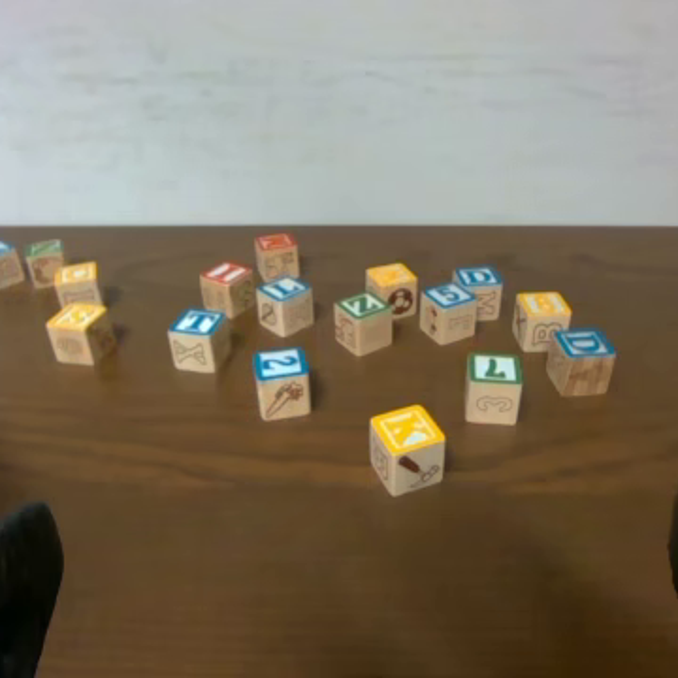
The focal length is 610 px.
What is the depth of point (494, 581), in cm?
27.1
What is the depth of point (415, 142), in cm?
56.9
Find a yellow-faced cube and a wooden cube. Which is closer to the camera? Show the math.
Yellow-faced cube: at (543, 311), depth ≈ 41.3 cm
Wooden cube: at (405, 432), depth ≈ 31.0 cm
Comparison: 31.0 < 41.3
Closer to the camera: wooden cube
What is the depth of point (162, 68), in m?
0.542
